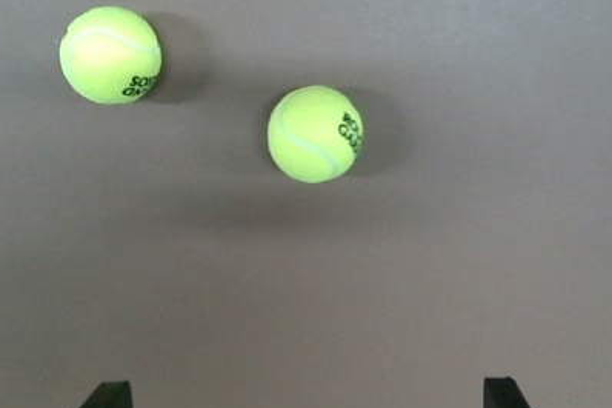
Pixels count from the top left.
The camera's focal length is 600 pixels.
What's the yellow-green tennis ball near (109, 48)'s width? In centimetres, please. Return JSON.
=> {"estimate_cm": 6.6}
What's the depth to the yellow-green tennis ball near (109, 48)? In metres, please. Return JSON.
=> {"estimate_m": 0.394}
